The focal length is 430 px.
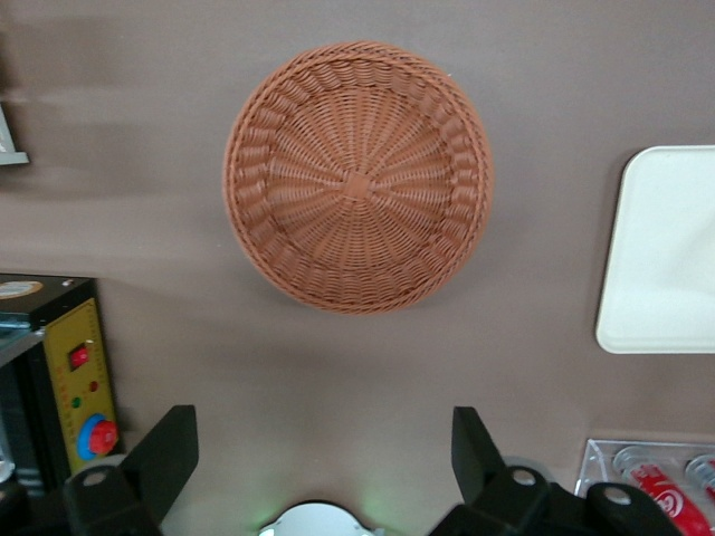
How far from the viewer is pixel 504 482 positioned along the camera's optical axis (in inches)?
4.03

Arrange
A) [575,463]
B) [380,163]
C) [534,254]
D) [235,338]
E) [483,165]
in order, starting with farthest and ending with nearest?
[575,463] → [235,338] → [534,254] → [380,163] → [483,165]

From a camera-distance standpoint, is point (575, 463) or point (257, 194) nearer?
point (257, 194)

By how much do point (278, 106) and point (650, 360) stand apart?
1.914ft

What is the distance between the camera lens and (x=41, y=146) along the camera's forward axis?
0.523m

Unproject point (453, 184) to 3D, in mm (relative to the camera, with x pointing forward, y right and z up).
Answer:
(502, 107, 103)

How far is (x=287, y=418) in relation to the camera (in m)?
0.639

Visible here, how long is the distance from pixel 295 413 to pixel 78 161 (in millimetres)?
438

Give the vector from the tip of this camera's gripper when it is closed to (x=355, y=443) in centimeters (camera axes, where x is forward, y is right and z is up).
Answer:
(48.6, 0.5, -20.3)

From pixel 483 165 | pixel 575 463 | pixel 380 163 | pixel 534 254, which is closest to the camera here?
pixel 483 165

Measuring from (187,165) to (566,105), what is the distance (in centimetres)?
45.0

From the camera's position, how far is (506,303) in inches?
22.38

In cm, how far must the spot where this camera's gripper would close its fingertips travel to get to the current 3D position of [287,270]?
37.0

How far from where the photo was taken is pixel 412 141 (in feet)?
1.618

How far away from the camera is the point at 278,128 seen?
0.491 metres

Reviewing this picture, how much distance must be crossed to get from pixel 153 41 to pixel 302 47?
167mm

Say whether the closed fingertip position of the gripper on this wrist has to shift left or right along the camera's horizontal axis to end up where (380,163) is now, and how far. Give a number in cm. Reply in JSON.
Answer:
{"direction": "right", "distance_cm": 3.5}

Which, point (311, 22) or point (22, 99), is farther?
point (22, 99)

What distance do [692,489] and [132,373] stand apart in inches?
32.83

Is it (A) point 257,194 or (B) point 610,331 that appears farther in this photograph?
(B) point 610,331

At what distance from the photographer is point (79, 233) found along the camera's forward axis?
557 mm

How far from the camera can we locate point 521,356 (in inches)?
23.38

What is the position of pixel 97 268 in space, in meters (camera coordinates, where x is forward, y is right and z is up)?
(0.571, -0.349, 0.007)

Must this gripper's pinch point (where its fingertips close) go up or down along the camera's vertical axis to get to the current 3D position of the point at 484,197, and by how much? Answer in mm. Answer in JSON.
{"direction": "up", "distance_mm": 135}

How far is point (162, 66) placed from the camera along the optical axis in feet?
1.603

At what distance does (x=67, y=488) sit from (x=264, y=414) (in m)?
0.566

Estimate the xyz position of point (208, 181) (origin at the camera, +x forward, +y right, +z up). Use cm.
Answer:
(52.9, -18.6, 11.3)
